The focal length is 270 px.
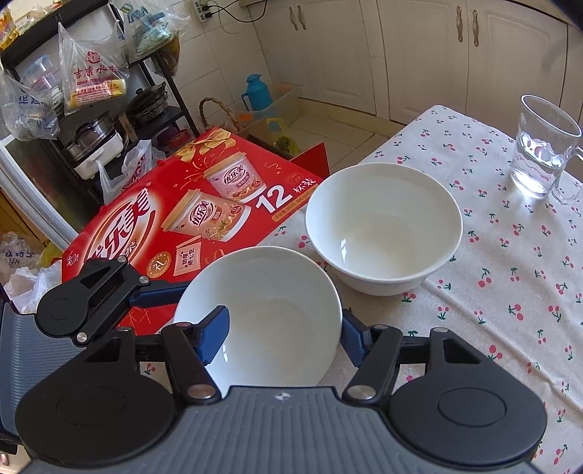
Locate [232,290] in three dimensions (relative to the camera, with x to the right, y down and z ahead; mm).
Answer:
(-32, 26, 172)

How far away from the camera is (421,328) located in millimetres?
171

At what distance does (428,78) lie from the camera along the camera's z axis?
79.6cm

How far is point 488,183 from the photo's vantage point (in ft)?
0.751

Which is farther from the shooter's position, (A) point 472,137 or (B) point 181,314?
(A) point 472,137

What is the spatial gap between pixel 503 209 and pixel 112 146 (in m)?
1.161

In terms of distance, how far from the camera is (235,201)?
34.7 cm

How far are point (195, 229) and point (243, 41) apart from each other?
150.5 centimetres

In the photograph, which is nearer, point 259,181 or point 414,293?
point 414,293

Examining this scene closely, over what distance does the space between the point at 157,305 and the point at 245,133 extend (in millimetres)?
801

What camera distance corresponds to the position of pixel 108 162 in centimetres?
88.4

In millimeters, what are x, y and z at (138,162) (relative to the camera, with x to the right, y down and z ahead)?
(-467, -287, 760)

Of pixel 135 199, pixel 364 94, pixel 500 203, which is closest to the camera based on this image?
pixel 500 203

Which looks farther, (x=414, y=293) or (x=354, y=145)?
(x=354, y=145)

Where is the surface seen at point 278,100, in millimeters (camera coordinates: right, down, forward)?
(-18, -828, 1340)

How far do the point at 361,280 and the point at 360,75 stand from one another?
1267 mm

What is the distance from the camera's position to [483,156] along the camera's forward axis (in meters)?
0.252

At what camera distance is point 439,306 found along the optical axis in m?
0.177

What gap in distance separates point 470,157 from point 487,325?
20.8 cm

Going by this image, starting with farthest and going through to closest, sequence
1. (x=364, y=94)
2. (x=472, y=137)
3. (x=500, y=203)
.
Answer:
(x=364, y=94) → (x=472, y=137) → (x=500, y=203)

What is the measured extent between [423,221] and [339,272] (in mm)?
94

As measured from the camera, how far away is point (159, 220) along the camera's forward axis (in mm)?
372

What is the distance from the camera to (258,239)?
294 millimetres
